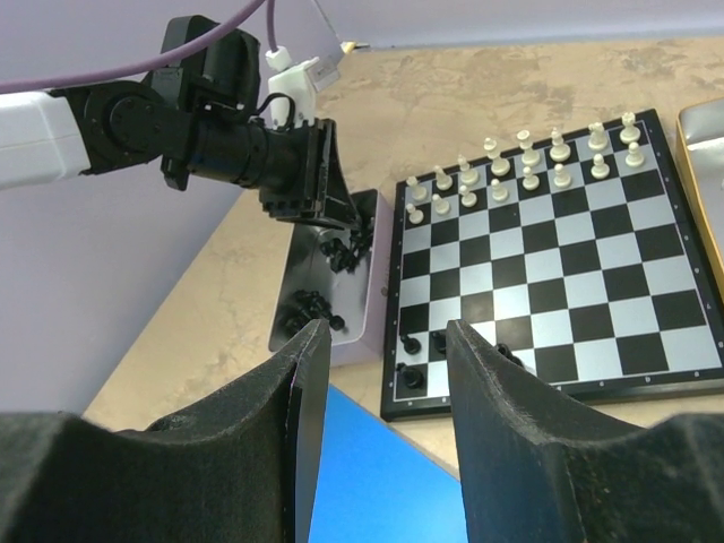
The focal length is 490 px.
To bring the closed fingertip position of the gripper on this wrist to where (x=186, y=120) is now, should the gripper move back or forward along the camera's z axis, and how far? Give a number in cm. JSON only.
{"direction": "forward", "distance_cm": 22.6}

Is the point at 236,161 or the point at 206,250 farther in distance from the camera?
the point at 206,250

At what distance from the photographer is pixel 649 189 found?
0.419 m

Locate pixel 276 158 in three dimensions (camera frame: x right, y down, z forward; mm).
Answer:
(-75, -100, 445)

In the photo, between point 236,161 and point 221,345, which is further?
point 221,345

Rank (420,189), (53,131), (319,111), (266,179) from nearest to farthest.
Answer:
(53,131) < (266,179) < (420,189) < (319,111)

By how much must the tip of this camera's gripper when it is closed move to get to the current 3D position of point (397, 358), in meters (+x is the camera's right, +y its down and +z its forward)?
(0.026, 0.063, 0.309)

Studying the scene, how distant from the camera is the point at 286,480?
87 millimetres

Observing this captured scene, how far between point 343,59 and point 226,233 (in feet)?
1.201

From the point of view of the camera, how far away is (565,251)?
1.405 feet

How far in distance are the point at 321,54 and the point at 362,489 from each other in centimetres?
72.6

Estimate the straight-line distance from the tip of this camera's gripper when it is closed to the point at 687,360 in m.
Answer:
0.295

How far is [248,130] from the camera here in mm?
423

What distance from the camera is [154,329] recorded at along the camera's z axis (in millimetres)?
699

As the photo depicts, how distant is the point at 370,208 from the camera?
1.857ft

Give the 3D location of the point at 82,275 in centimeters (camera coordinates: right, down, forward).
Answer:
(-36.6, 0.5, 66.3)

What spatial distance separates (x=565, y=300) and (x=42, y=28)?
24.94 inches

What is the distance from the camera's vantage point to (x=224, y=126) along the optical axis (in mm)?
406

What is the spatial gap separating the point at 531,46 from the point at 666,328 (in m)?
0.431

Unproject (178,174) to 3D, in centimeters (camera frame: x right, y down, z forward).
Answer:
(-14.5, -7.7, 40.0)

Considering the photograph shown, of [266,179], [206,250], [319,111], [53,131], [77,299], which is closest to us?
[53,131]

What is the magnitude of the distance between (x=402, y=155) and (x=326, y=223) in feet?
0.601

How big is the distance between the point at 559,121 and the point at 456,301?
24.6cm

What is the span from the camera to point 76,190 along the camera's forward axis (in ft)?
2.088

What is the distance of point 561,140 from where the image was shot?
472 mm

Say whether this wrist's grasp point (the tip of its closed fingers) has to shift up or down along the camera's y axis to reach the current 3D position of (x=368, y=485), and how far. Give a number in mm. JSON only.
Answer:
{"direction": "down", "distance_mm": 164}

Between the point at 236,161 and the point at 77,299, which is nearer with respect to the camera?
the point at 236,161
